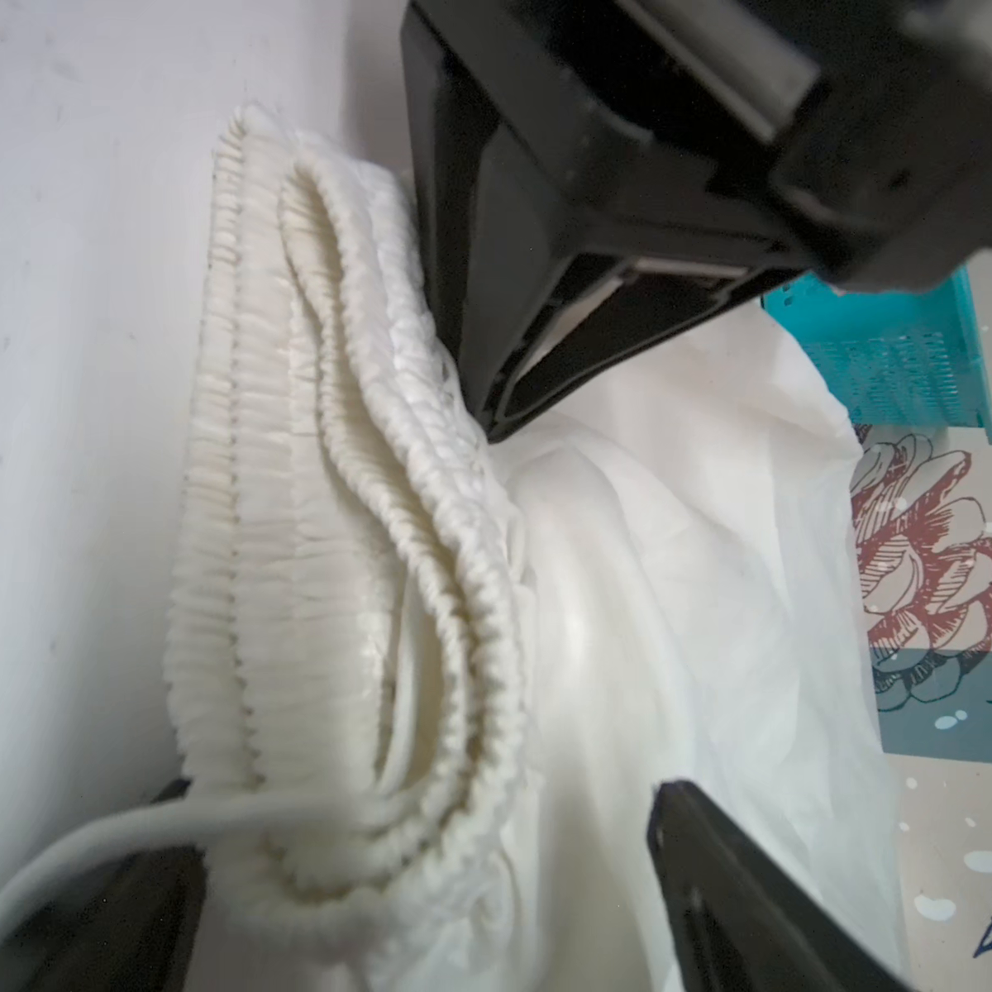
The left-right offset of the teal basket located at x=893, y=349 with respect to the end effector is 30 centimeters to the right.
The estimated depth of the teal basket located at x=893, y=349 from the camera is 36 centimeters.
